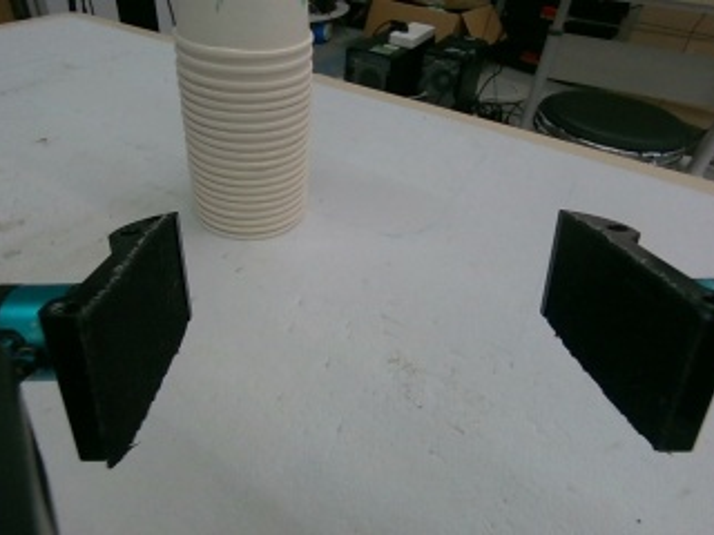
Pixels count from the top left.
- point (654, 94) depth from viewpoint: 164.3 centimeters.
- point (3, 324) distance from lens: 7.5 centimeters.
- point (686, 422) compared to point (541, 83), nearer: Point (686, 422).
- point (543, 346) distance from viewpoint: 24.6 centimeters.
